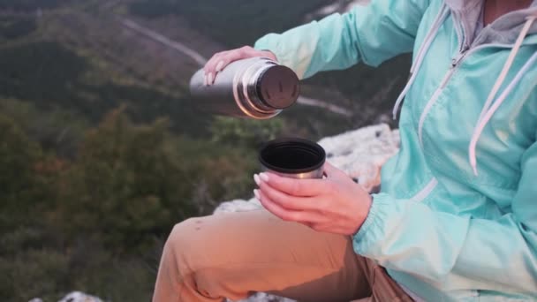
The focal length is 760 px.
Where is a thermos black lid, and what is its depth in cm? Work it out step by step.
Pixel: (278, 86)
Edges: (257, 80), (299, 93)
Apparent size = √((299 - 257)² + (93 - 80)²) = 44 px
Physical size ≈ 5.6 cm
Distance from the camera = focal length × physical size / apparent size = 760 × 5.6 / 44 = 96.7 cm
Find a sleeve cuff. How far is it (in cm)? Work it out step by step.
Pixel: (374, 222)
Edges: (358, 252), (388, 194)
Apparent size = √((388 - 358)² + (252 - 194)²) = 65 px
Physical size ≈ 7.6 cm
Distance from the camera = focal length × physical size / apparent size = 760 × 7.6 / 65 = 88.9 cm
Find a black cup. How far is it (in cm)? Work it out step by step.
Pixel: (293, 158)
Edges: (259, 154), (324, 161)
Apparent size = √((324 - 259)² + (161 - 154)²) = 65 px
Physical size ≈ 7.9 cm
Distance from the camera = focal length × physical size / apparent size = 760 × 7.9 / 65 = 92.4 cm
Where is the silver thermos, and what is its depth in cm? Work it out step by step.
Pixel: (247, 89)
Edges: (191, 94), (298, 85)
Apparent size = √((298 - 191)² + (94 - 85)²) = 107 px
Physical size ≈ 14.3 cm
Distance from the camera = focal length × physical size / apparent size = 760 × 14.3 / 107 = 101.6 cm
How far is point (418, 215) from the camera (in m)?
0.883
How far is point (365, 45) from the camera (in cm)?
122.1
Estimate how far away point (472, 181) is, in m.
0.945
